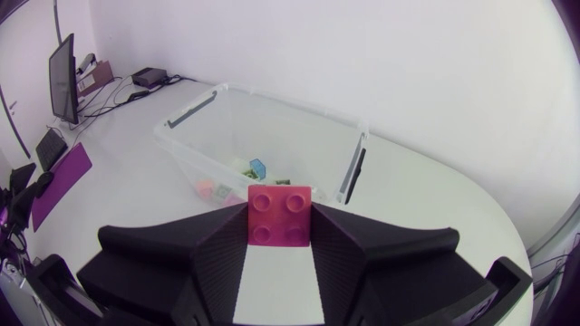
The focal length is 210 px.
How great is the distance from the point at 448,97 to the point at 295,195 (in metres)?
0.53

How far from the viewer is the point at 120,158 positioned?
18.43 inches

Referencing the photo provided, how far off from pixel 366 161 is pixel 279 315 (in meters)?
0.39

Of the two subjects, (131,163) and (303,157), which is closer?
(303,157)

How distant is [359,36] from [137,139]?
0.70 metres

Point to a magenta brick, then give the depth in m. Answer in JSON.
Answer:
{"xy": [279, 215], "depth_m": 0.097}

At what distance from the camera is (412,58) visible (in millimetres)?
383

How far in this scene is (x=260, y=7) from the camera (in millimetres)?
495

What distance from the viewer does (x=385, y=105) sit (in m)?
0.50

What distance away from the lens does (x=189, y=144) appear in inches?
13.40

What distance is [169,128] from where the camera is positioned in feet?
0.97

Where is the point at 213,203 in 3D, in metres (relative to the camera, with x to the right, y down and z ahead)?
(-0.131, 0.097, 0.372)

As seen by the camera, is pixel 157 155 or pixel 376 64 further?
pixel 157 155

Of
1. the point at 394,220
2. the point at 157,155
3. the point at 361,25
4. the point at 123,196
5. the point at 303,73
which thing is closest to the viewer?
the point at 394,220

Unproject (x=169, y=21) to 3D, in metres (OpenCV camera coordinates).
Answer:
(-0.513, -0.598, 0.693)

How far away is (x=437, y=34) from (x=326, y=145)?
1.245 feet

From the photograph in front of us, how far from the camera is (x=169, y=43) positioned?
786 mm

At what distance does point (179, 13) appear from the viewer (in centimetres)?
63.8
